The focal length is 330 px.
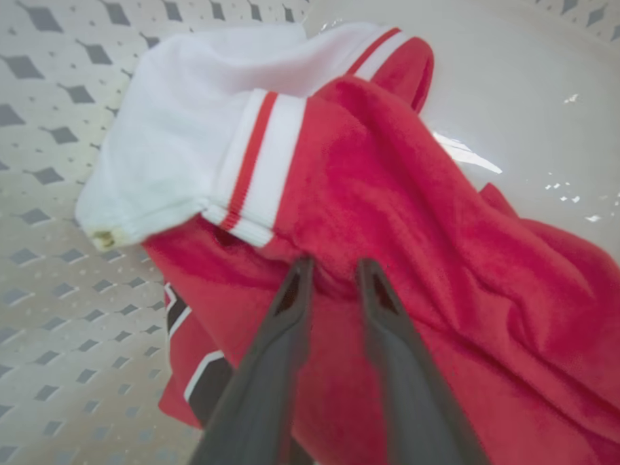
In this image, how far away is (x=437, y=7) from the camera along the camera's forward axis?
13.9 cm

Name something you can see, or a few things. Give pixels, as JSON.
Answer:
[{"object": "red garment", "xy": [451, 271]}]

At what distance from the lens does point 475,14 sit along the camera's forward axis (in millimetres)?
135

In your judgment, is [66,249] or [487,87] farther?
[487,87]

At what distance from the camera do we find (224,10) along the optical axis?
0.402 feet

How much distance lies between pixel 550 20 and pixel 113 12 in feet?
0.515

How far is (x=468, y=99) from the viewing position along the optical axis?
0.509 feet

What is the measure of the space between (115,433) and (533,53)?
0.248 metres

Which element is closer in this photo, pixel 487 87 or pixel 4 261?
pixel 4 261

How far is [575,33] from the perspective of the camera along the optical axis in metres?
0.118

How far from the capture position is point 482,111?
15.5cm

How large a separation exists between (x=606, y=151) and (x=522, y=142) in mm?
35

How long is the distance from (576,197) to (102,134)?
0.645 ft

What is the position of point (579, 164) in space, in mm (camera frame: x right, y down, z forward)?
(128, -32, 142)

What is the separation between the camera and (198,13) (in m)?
0.115

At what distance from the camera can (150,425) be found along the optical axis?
0.520 ft

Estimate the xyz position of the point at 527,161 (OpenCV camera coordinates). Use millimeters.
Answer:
(108, -35, 152)

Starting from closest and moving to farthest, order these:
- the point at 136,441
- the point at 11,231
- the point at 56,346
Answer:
the point at 11,231 < the point at 56,346 < the point at 136,441
